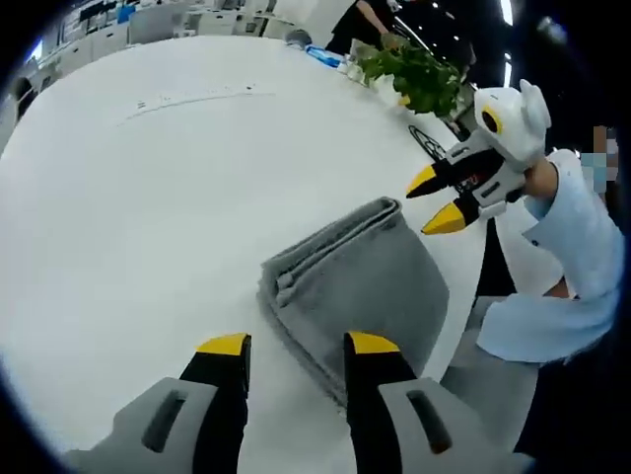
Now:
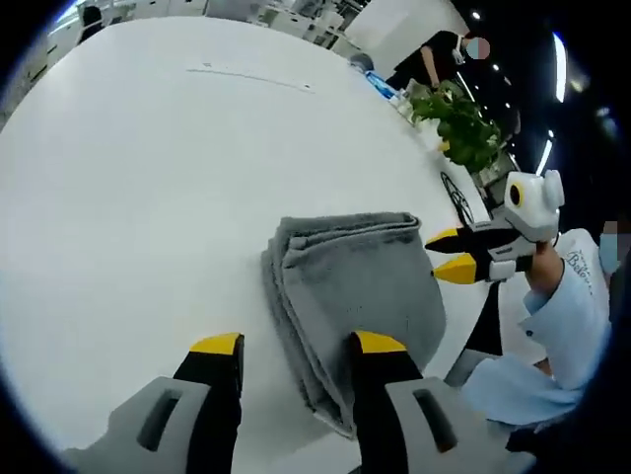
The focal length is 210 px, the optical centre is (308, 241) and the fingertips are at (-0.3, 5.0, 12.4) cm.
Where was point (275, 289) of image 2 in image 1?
[279, 323]
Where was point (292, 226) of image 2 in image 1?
[275, 268]
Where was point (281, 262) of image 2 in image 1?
[275, 302]
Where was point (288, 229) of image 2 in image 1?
[272, 272]
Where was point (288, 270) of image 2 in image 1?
[284, 308]
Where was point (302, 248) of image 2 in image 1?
[290, 284]
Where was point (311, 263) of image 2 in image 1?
[301, 294]
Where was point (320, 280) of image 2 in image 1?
[315, 306]
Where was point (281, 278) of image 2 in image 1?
[284, 314]
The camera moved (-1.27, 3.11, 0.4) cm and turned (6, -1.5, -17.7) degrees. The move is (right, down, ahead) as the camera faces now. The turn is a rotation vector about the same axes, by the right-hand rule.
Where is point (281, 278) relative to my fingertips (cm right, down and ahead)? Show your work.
Same point in image 1: (284, 314)
Lens distortion: small
Corrected for the turn = (284, 314) rotated by (-6, 1.5, 17.7) degrees = (263, 328)
Disparity in y = 328 - 278 = 50 px
Pixels from centre = 328 - 241 = 87 px
Depth = (focal length * move down - pixels from centre * move ahead) / disparity = (210 * 3.11 - 87 * 0.4) / 50 = (653.1 - 34.8) / 50 = 618.3 / 50 = 12.4 cm
Right of the camera = (x - centre x) * depth / focal length = (281 - 308) * 12.4 / 210 = -1.6 cm
Down from the camera = (y - centre y) * depth / focal length = (278 - 241) * 12.4 / 210 = 2.2 cm
Offset = (right, down, depth) - fingertips = (-1.6, 2.2, 12.4) - (-0.3, 5.0, 12.4) = (-1.3, -2.8, 0.0) cm
Would the fingertips close on that exact spot? no
